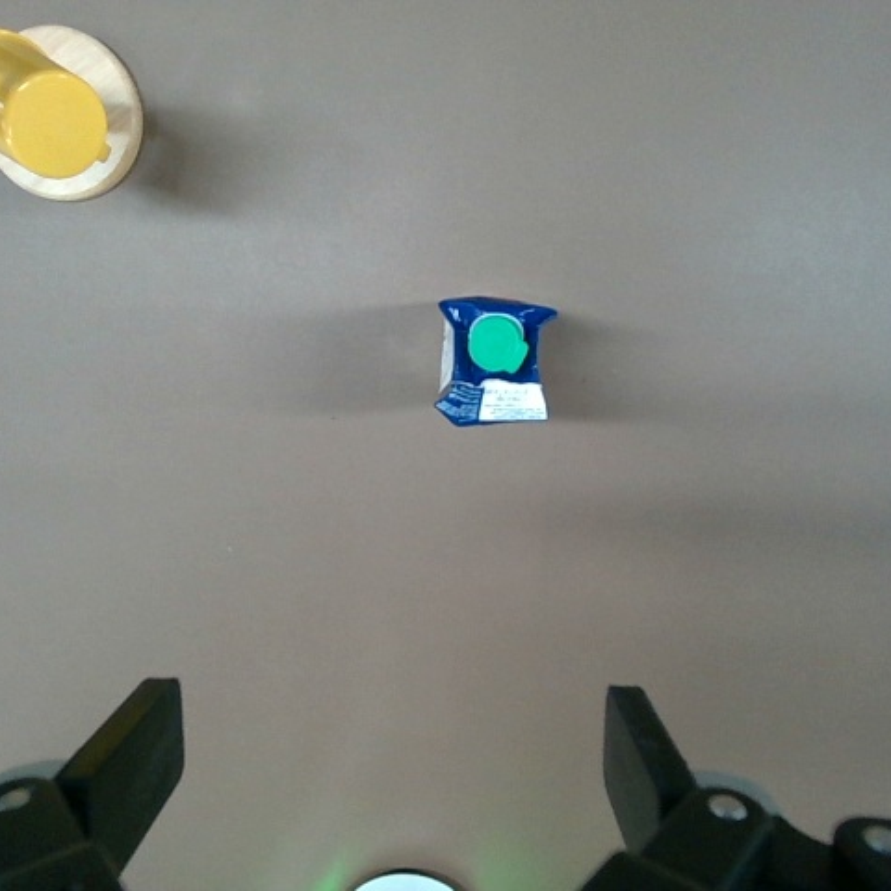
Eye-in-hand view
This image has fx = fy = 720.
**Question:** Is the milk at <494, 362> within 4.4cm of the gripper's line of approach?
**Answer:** no

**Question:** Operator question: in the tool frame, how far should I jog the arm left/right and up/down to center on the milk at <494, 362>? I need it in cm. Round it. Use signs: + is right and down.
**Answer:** [4, -9]

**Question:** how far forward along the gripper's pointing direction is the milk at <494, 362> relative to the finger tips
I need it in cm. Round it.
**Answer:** 25

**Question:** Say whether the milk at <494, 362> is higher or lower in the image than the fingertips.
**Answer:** higher

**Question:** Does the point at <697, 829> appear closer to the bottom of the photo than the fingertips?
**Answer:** yes

